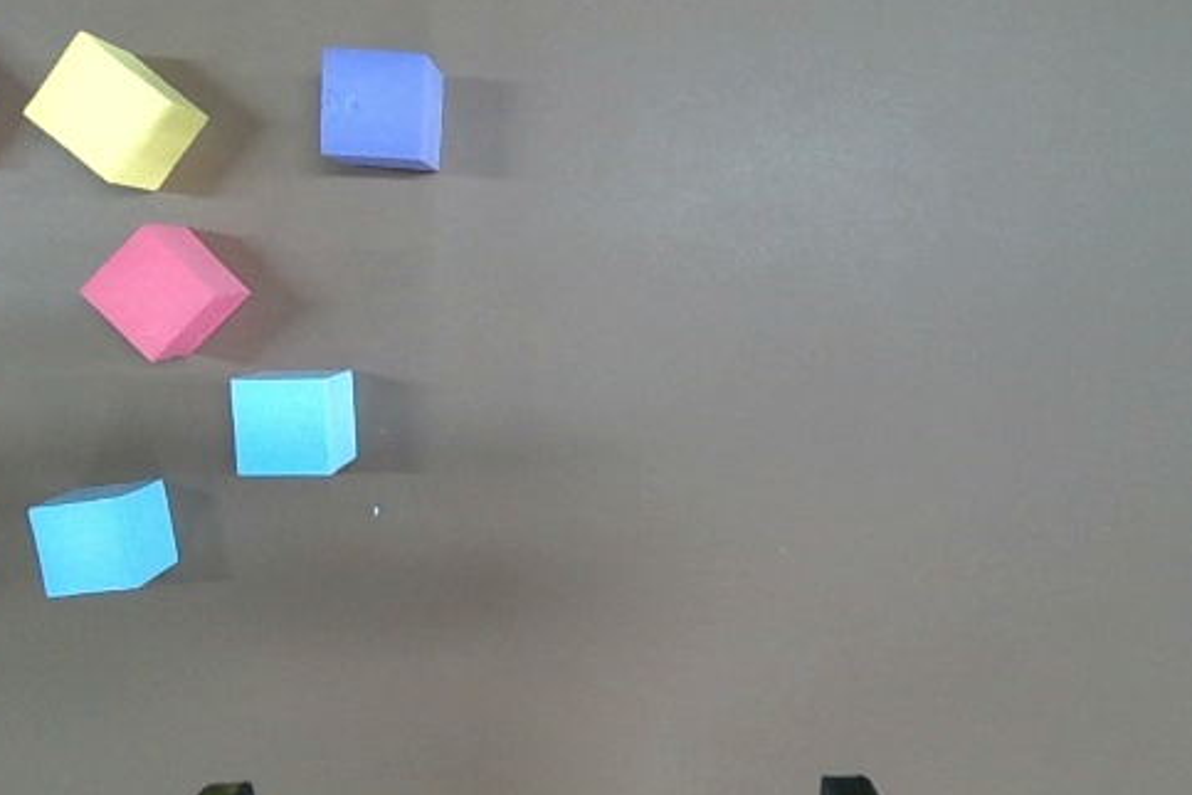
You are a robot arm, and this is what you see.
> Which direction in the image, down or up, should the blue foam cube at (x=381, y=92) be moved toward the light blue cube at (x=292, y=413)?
Down.
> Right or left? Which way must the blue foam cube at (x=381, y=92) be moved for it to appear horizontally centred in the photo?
Right.
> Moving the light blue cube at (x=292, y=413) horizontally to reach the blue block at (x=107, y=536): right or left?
Left.
